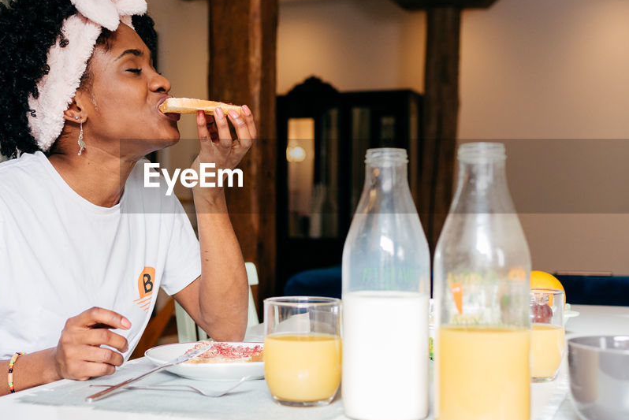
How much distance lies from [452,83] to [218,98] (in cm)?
367

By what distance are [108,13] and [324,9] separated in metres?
5.78

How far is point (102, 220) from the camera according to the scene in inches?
54.3

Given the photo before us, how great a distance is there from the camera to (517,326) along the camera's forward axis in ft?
2.40

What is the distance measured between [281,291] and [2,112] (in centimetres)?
383

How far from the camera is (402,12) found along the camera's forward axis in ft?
22.5

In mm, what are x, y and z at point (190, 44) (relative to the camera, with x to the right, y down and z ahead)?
(-1124, -1499, 7114)

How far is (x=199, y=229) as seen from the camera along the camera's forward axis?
5.01ft

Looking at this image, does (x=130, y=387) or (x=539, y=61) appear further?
(x=539, y=61)

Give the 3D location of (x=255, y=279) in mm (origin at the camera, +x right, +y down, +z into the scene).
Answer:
(-149, 175, 2022)

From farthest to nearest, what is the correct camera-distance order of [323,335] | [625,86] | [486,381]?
[625,86], [323,335], [486,381]

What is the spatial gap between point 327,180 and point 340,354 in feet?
19.0

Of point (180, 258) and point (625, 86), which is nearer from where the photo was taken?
point (180, 258)

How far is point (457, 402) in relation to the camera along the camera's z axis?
0.71 m

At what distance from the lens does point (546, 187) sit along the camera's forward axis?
21.7 feet

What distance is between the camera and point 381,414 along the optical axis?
30.5 inches

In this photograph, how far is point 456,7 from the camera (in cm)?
652

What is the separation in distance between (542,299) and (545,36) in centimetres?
598

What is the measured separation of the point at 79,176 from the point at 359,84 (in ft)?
18.6

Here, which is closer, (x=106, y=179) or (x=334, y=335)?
(x=334, y=335)

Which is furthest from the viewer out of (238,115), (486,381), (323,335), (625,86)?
(625,86)

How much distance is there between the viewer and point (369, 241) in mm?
812

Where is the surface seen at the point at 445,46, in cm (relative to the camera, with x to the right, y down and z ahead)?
(107, -135, 656)
